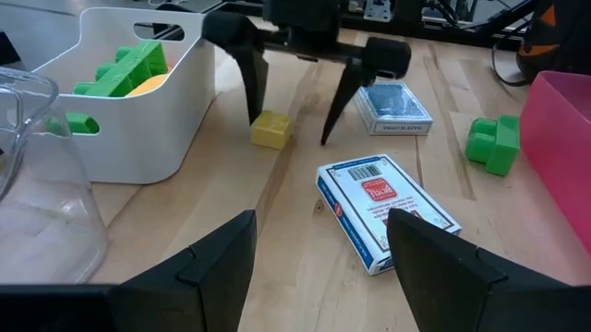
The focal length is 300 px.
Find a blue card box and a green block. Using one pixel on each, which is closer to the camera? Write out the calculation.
Blue card box: at (393, 109), depth ~ 32.2 cm
Green block: at (492, 143), depth ~ 26.9 cm
Depths: 26.9 < 32.2
Answer: green block
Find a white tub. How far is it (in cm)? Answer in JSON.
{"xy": [148, 110], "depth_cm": 19.9}
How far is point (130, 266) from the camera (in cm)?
18.9
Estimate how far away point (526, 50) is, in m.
0.432
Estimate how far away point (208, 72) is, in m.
0.317
